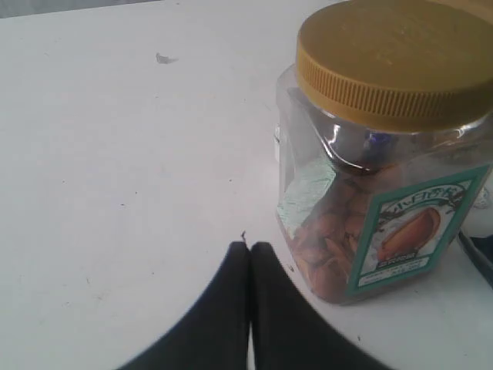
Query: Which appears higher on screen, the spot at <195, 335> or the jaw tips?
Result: The jaw tips.
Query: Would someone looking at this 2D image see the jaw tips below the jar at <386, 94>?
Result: Yes.
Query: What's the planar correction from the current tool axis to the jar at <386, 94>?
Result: 49 mm right, 48 mm up.
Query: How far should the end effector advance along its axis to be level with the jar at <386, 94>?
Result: Approximately 37 mm.
